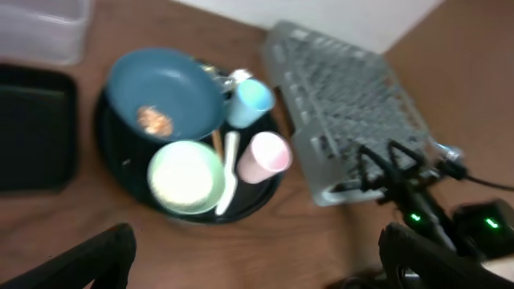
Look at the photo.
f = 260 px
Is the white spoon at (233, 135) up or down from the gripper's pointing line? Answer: Down.
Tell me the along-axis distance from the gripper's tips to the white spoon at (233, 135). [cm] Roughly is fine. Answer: 41 cm.
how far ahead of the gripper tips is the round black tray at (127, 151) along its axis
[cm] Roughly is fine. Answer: 29 cm.
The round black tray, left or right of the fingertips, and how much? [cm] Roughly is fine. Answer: 21 cm left.
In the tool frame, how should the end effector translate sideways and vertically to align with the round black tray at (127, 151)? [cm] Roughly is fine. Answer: 21 cm left, then 12 cm down.
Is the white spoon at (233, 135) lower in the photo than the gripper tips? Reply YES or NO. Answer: NO.
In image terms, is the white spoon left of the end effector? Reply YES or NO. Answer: YES.
